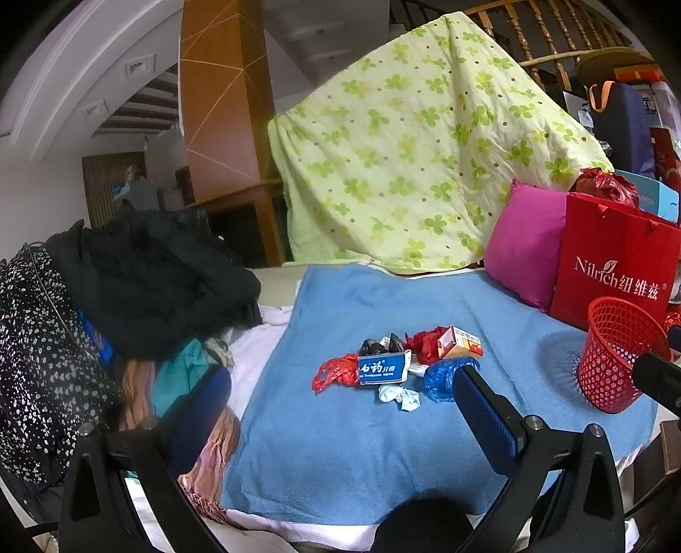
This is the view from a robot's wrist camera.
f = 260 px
<question>Is the surface at (203, 139) or is the crumpled blue bag at (441, 374) the farther one from the camera? Answer in a sentence.</question>
<answer>Comparing how far the surface at (203, 139) and the crumpled blue bag at (441, 374) are from the camera, the farther is the surface at (203, 139).</answer>
<question>Is the blue toothpaste box at (382, 368) or is the blue blanket at (349, 447) the farther one from the camera? Answer in a sentence.</question>
<answer>Comparing how far the blue toothpaste box at (382, 368) and the blue blanket at (349, 447) are from the camera, the farther is the blue toothpaste box.</answer>
<question>Is the green clover quilt at (422, 149) or is the orange carton at (462, 343) the farther one from the camera? Answer in a sentence.</question>
<answer>Comparing how far the green clover quilt at (422, 149) and the orange carton at (462, 343) are from the camera, the farther is the green clover quilt.</answer>
